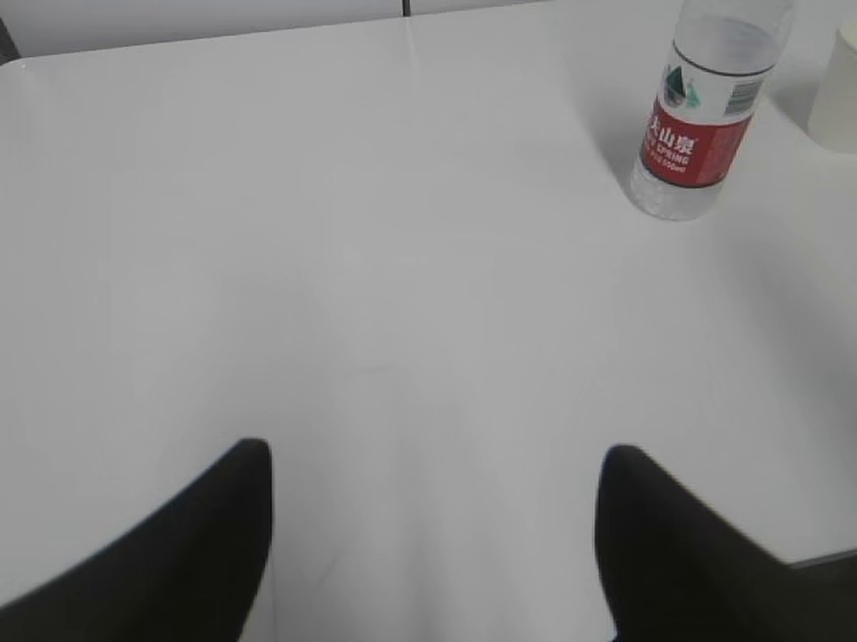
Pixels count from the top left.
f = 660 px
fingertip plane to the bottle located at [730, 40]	29.3 cm
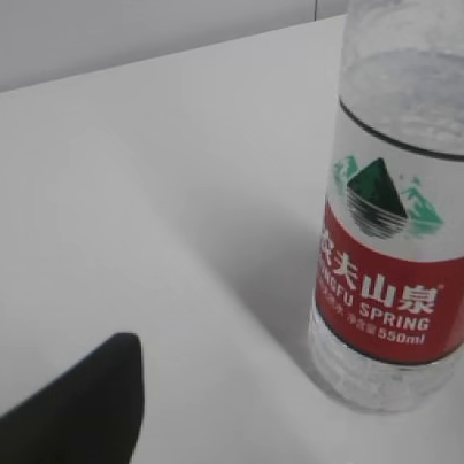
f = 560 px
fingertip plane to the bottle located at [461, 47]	4.0 cm
